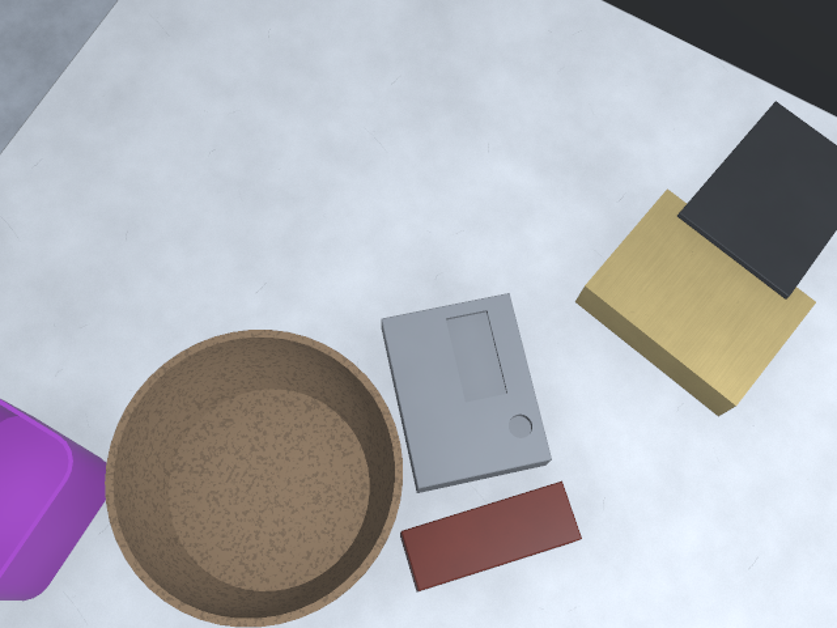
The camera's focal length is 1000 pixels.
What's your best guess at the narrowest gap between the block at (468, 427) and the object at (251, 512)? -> approx. 1.3 cm
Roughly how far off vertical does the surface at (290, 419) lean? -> approx. 90 degrees
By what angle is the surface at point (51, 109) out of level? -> approx. 0 degrees
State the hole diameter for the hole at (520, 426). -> approx. 1.4 cm
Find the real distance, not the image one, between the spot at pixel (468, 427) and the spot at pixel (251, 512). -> approx. 14.0 cm
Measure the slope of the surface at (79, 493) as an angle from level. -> approx. 90 degrees
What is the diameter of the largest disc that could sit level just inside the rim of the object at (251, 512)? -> approx. 15.2 cm
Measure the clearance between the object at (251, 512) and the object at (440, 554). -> approx. 0.7 cm
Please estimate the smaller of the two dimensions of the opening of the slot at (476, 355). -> approx. 2.6 cm
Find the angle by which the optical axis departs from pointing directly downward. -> approx. 17 degrees
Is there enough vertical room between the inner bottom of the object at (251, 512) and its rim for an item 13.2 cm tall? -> no
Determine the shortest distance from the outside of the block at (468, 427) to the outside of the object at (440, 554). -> approx. 1.5 cm
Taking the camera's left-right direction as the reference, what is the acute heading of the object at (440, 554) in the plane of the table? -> approx. 17 degrees
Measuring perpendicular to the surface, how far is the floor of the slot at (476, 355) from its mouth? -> approx. 0.4 cm
